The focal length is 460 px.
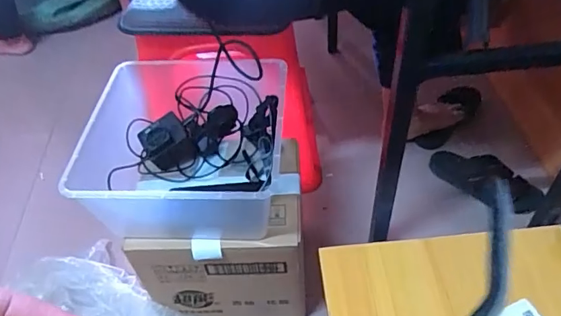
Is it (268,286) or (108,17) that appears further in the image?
(108,17)

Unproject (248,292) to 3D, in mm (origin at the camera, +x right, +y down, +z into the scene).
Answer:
(-57, 240, 826)

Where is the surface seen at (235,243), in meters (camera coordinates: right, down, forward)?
(-0.071, 0.133, 0.724)

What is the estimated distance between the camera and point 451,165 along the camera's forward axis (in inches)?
46.71

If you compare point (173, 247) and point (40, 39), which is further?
point (40, 39)

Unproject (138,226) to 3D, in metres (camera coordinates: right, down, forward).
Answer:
(-0.226, 0.110, 0.738)

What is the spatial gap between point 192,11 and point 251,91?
0.195 metres

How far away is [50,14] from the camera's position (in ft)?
5.825

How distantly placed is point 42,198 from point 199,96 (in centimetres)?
89.3

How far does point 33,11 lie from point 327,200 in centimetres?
141.5

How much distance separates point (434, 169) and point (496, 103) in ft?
1.358

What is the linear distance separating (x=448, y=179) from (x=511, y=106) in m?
0.426

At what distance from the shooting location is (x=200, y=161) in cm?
82.0

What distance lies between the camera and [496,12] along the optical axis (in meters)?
0.635

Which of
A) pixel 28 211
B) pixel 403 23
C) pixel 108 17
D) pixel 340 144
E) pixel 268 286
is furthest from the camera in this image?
pixel 108 17

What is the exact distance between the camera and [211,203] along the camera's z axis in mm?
733

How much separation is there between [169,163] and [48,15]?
131.3 cm

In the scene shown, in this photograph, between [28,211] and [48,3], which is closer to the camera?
[28,211]

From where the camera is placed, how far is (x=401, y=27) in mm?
683

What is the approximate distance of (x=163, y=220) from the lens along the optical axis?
74.0 cm

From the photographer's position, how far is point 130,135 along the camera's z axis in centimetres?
81.9

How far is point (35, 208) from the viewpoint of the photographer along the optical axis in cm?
145.2

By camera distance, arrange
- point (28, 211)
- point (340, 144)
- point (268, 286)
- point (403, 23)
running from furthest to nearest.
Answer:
point (28, 211) → point (340, 144) → point (268, 286) → point (403, 23)
